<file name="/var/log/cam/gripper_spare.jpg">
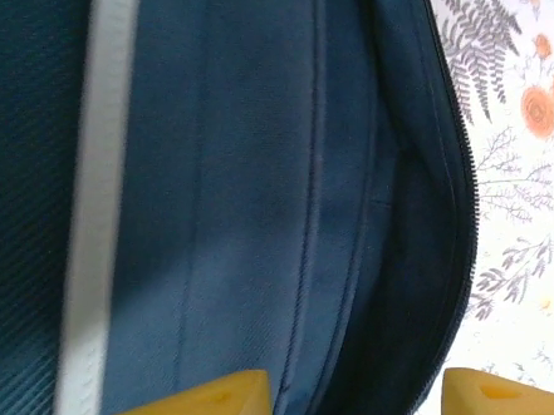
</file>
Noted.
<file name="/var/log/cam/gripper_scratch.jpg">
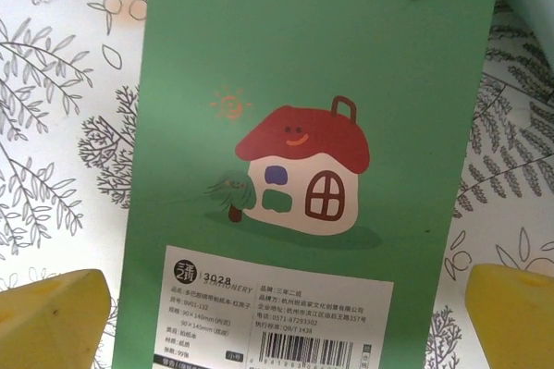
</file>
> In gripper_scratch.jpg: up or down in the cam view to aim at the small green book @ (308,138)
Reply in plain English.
To line up on the small green book @ (308,138), the camera view shows the gripper should go up.
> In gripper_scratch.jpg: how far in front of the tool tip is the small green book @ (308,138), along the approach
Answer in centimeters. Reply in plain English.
The remaining forward travel before the fingers are even with the small green book @ (308,138) is 1.8 centimeters.
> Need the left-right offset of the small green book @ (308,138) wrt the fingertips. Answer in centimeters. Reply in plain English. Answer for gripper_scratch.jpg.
The lateral move that lines the hand up with the small green book @ (308,138) is 0.6 centimeters right.
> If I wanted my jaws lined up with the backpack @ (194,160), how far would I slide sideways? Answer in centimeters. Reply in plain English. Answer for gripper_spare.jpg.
I need to move sideways to line up with the backpack @ (194,160), and the move is 4.6 centimeters left.
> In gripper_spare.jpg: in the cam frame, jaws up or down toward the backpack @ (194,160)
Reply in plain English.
Pointing the TCP at the backpack @ (194,160) means moving it in the image up.
